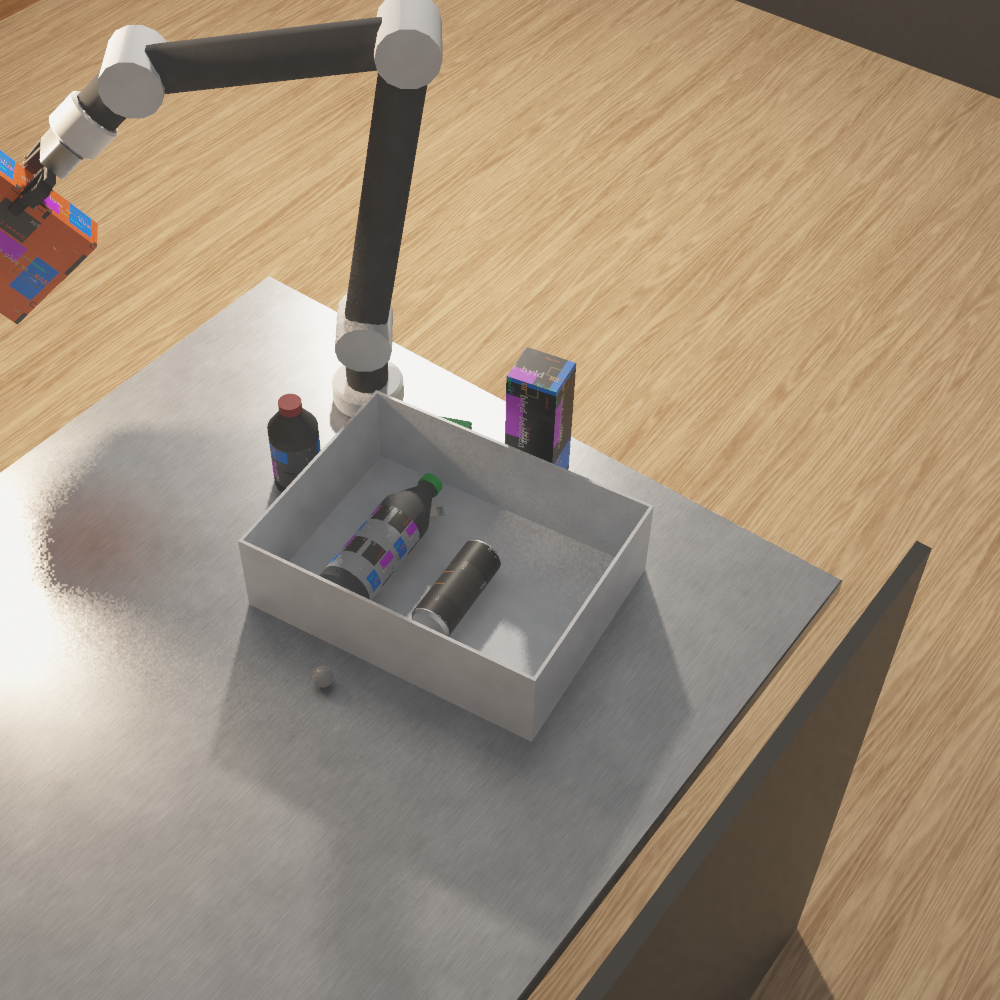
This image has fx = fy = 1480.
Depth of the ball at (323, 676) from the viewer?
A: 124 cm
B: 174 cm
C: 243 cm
B
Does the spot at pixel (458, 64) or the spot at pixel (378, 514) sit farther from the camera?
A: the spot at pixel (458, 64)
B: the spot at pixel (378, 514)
A
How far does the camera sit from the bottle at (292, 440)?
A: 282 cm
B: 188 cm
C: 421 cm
B
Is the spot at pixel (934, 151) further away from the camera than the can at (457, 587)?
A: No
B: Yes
B
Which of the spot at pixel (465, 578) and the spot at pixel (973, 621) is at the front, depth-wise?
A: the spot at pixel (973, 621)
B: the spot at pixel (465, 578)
B
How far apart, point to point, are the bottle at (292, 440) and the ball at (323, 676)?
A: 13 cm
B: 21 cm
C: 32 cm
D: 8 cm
C
